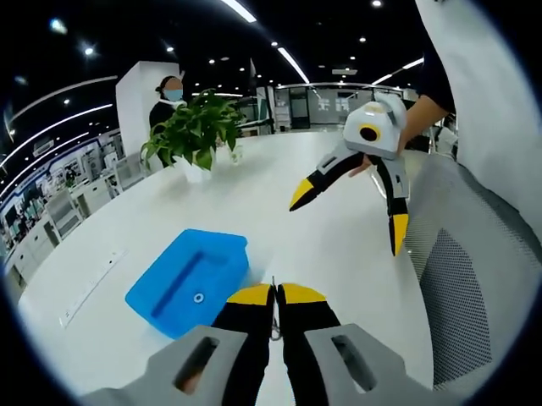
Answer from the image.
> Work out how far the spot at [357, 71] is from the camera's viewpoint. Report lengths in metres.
Roughly 4.100 m from the viewpoint.
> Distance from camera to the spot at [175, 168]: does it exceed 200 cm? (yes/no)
No
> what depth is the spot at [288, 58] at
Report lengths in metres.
Around 3.514 m.
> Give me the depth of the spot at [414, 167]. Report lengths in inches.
That's 113.4 in.
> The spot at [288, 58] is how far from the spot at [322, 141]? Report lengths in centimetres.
413.1 cm or so.
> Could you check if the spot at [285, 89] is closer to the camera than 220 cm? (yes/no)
No
